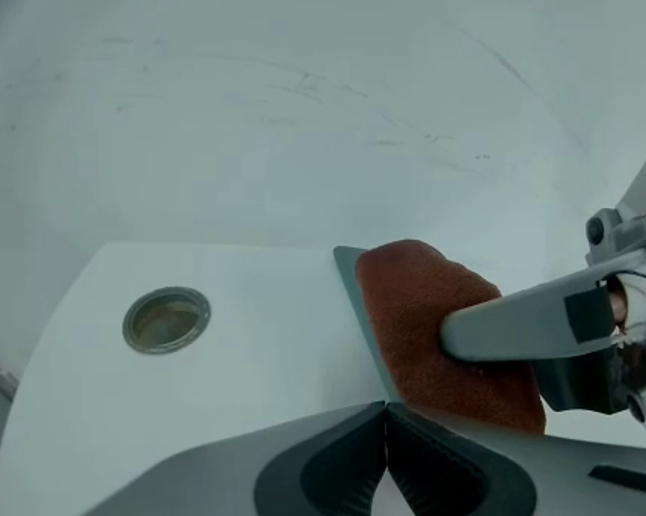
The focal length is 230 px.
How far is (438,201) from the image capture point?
29.8 cm

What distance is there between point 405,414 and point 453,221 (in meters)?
0.318

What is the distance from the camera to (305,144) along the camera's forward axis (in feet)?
0.806

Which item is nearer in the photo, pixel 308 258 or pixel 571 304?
pixel 571 304

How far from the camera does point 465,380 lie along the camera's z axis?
8.1 cm

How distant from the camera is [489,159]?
0.273 m

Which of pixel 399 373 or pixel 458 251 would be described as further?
pixel 458 251

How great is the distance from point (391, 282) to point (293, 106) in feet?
0.688

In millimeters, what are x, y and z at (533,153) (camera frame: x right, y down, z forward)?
(330, -196, 268)

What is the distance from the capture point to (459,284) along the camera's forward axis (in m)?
0.111

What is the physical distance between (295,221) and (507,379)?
261 mm

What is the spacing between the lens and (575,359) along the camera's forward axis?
0.061m

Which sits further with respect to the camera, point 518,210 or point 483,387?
point 518,210

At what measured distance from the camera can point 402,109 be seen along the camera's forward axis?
0.236m

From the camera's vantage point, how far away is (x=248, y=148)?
239mm

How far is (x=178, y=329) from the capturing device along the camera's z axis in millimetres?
159

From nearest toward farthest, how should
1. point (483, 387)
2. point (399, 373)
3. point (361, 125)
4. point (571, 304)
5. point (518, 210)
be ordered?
point (571, 304) < point (483, 387) < point (399, 373) < point (361, 125) < point (518, 210)

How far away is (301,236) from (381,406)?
9.04 inches

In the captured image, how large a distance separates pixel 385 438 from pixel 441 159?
0.315 m

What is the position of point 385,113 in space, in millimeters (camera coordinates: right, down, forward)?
(62, -166, 238)

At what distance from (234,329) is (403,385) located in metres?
0.129

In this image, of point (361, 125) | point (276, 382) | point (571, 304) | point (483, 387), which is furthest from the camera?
point (361, 125)

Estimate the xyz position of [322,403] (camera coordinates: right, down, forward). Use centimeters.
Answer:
(-0.4, 9.1, 12.8)
